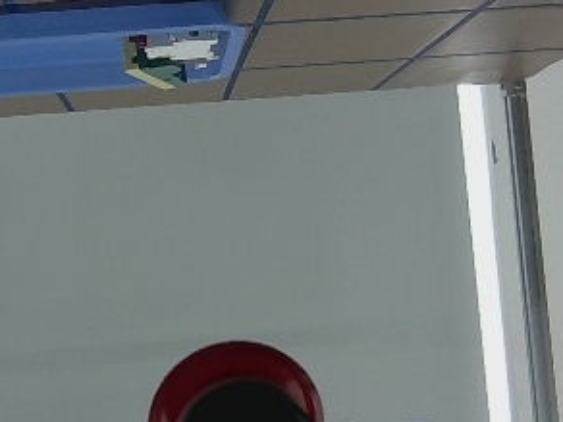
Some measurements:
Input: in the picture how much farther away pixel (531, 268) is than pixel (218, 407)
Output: 126.6 centimetres.
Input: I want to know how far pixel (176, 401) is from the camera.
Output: 22.6 centimetres.
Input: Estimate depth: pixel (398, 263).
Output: 248.7 centimetres.
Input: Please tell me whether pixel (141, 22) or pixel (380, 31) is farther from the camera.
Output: Pixel (380, 31).
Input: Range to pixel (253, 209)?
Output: 245.5 centimetres.
